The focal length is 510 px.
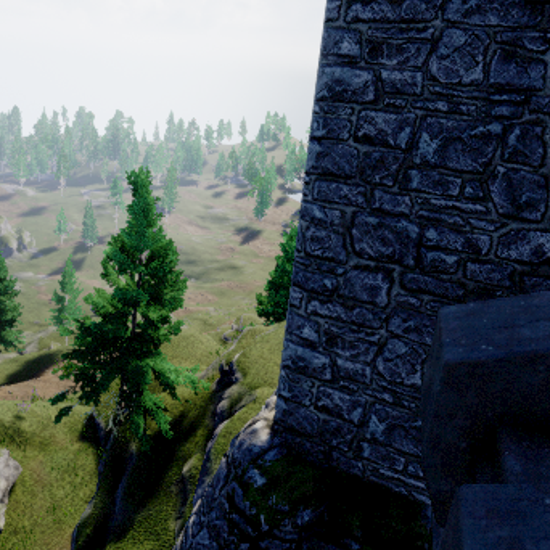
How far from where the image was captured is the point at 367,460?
32.9 ft

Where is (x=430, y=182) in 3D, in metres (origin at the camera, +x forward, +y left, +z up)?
(8.13, -2.36, 1.48)

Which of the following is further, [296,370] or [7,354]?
[7,354]

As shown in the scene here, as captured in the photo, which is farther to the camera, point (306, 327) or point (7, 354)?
point (7, 354)

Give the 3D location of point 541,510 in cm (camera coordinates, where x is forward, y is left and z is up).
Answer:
(328, -147, -129)

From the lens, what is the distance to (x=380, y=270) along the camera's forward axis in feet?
29.0

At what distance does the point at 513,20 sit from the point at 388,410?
6.48 m

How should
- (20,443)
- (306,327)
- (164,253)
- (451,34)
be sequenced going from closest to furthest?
(451,34), (306,327), (164,253), (20,443)

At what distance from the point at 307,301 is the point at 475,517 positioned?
621cm

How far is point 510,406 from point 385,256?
3.92 m

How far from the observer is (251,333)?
23.7m

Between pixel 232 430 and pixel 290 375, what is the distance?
5.95 metres

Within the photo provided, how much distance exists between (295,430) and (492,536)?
7391 mm

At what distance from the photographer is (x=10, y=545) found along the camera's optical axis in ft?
56.8

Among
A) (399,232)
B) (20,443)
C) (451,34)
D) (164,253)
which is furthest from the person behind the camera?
(20,443)

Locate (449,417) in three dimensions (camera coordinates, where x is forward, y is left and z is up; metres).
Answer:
(5.31, -1.62, -1.30)

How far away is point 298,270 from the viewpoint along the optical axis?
9429 millimetres

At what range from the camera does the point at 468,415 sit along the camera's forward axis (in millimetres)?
5263

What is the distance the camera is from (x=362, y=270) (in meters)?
8.94

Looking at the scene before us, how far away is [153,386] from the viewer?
22.6 metres

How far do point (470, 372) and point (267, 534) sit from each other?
6.60 m

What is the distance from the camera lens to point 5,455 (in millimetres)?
18914

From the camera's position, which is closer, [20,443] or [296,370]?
[296,370]
